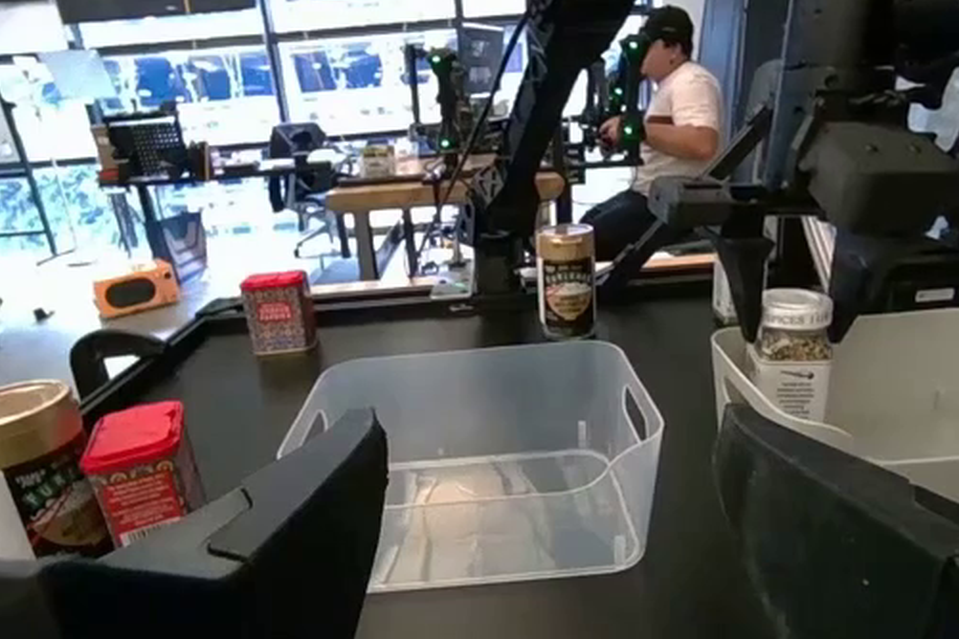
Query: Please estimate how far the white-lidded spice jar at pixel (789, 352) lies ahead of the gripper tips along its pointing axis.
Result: Approximately 0.246 m.
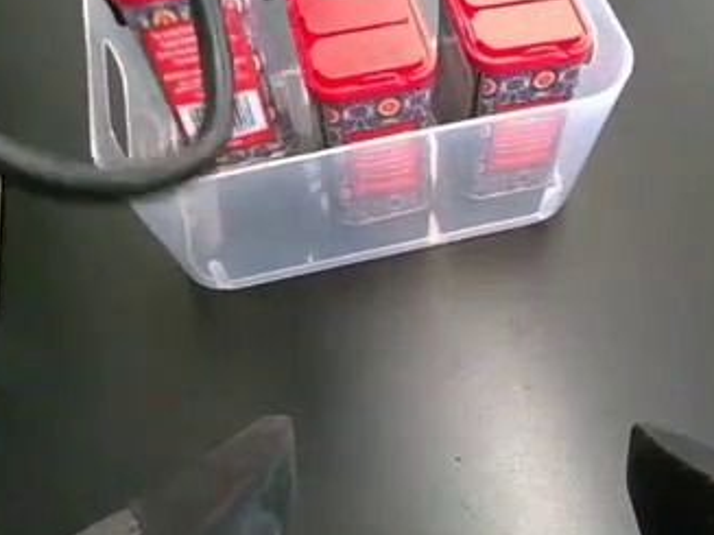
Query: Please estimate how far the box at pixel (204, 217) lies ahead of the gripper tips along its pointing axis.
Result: Approximately 0.148 m.
